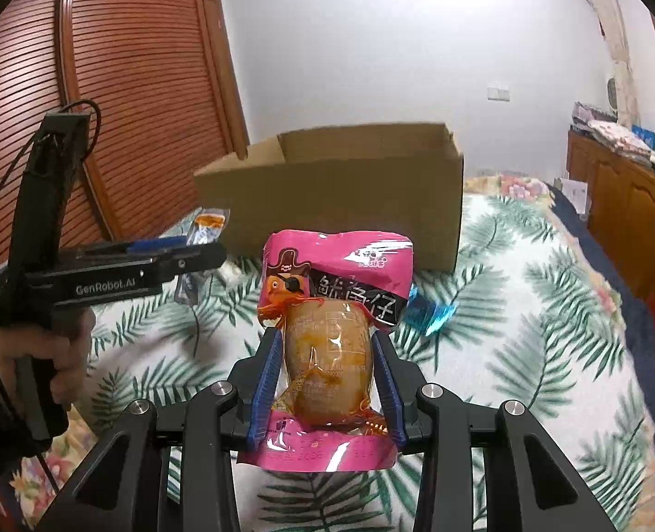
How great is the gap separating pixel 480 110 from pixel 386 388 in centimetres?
212.8

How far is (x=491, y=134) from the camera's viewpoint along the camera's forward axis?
1.620 metres

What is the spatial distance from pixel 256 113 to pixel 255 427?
246.5cm

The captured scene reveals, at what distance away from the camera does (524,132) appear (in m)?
1.508

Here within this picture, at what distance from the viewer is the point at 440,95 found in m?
1.591

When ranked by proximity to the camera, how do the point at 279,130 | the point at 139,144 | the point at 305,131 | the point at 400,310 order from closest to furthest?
the point at 400,310 < the point at 305,131 < the point at 139,144 < the point at 279,130

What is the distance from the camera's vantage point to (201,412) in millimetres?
65

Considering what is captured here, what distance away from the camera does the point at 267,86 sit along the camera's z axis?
1897mm

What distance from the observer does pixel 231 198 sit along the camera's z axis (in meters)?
0.310

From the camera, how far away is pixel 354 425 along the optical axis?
0.297 feet

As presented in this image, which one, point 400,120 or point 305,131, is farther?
point 400,120

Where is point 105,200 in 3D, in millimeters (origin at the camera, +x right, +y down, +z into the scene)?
(-676, -199, 647)

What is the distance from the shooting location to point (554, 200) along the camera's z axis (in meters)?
0.935

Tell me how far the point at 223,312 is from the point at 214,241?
0.353 feet

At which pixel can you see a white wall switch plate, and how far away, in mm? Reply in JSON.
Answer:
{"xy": [499, 92], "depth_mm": 1415}

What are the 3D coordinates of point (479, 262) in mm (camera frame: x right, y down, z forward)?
(170, -4, 284)

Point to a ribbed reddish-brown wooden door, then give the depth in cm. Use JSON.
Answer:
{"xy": [140, 73], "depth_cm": 65.6}

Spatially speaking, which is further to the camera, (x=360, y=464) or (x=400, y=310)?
(x=400, y=310)

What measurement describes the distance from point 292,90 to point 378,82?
0.666m
